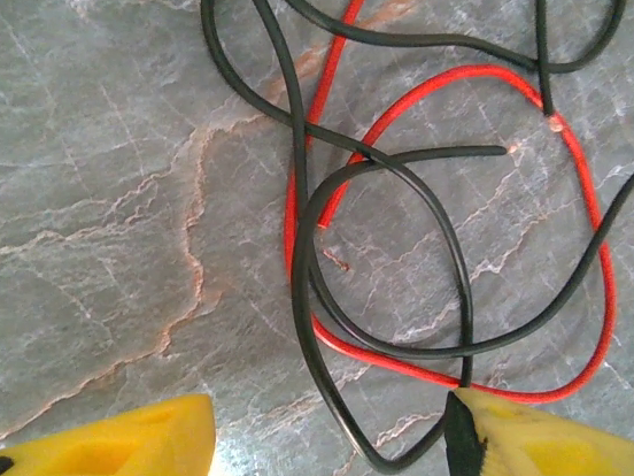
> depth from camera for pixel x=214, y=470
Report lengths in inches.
It's 4.8 in away.
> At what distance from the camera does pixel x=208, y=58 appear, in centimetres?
It's 11.7 cm away.
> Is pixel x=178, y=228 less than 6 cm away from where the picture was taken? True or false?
False
